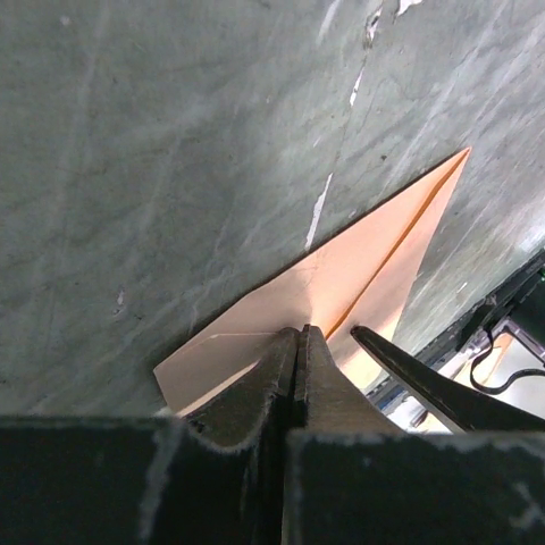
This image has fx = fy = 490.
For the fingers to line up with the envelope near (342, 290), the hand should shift 13 millimetres right.
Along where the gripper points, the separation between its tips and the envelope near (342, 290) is 15 millimetres.
